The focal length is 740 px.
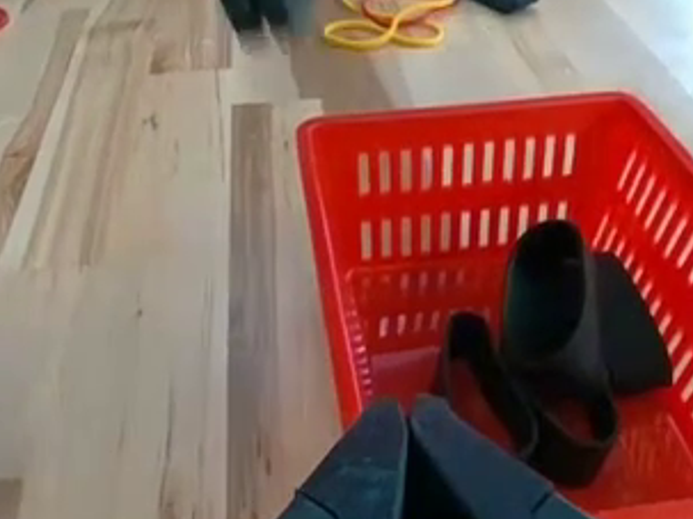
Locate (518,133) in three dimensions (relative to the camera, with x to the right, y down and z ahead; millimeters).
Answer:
(56, -41, 249)

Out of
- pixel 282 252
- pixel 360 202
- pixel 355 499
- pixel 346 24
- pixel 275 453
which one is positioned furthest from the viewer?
pixel 346 24

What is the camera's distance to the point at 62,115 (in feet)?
1.193

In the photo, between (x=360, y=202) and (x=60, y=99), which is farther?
(x=60, y=99)

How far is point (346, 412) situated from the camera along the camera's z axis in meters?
0.151

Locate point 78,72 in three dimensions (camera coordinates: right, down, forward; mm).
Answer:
(-143, -99, 400)

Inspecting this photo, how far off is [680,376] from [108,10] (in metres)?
0.393

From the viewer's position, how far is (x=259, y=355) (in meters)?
0.240

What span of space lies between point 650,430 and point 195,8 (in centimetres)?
36.8

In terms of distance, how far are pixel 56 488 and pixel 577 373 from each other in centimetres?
14.6

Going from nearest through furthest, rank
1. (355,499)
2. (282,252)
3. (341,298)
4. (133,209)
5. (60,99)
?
(355,499), (341,298), (282,252), (133,209), (60,99)

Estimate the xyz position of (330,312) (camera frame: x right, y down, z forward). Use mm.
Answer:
(-4, 12, 173)

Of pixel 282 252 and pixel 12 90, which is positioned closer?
pixel 282 252

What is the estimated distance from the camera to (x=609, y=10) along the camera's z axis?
17.38 inches

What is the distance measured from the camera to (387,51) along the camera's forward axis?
407 mm

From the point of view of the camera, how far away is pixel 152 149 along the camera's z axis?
0.338 m

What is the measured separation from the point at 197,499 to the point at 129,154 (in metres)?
0.185

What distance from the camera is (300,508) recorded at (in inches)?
2.70

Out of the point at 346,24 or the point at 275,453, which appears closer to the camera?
the point at 275,453

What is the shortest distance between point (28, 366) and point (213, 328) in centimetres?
6.1

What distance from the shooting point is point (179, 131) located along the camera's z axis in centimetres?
35.0

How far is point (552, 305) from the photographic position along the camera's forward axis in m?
0.208

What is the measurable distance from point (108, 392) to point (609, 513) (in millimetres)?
156
